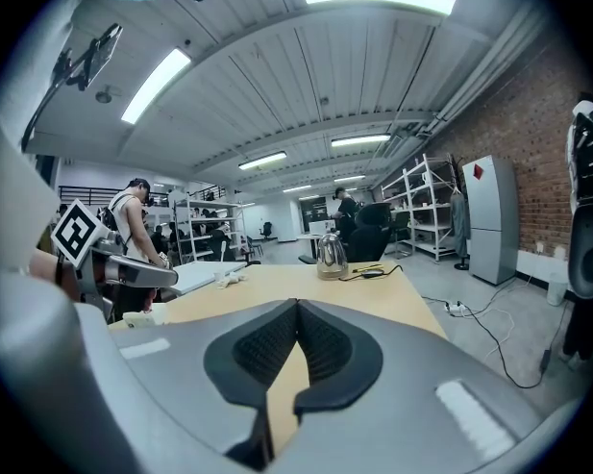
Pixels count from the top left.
Taking depth into account, what's the distance between the spot at pixel (363,249) and the spot at pixel (411,200)?
(A) 1206 centimetres
(B) 791 centimetres
(C) 341 centimetres
(D) 519 centimetres
C
Which would the camera see as farther away: the spot at pixel (301,128) or the spot at pixel (423,296)?
(A) the spot at pixel (423,296)
(B) the spot at pixel (301,128)
B
what is distance between the spot at pixel (301,128) and the spot at pixel (263,190)
(A) 298 centimetres
(B) 584 centimetres
A
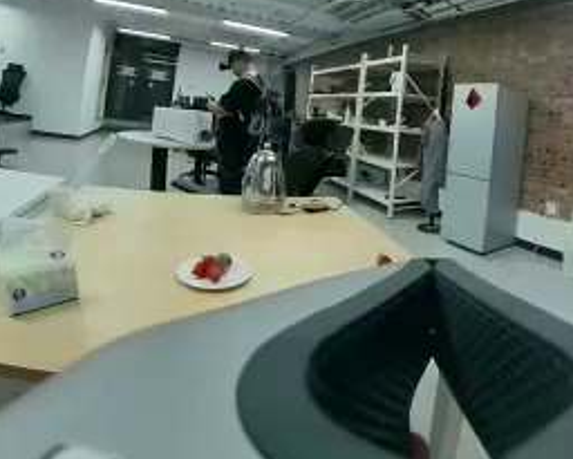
Taking depth into account, what's the distance between the spot at pixel (307,45) and the spot at pixel (363,166)?
(A) 48 centimetres
(B) 244 centimetres
(C) 82 centimetres
(D) 142 centimetres
B
Which would the camera see as farther away: the spot at pixel (397,173) or the spot at pixel (341,180)?
(A) the spot at pixel (397,173)
(B) the spot at pixel (341,180)
B
what is distance between the spot at pixel (397,173) and the spot at pixel (531,43)
(A) 477 centimetres
(B) 109 centimetres
(C) 228 centimetres
C
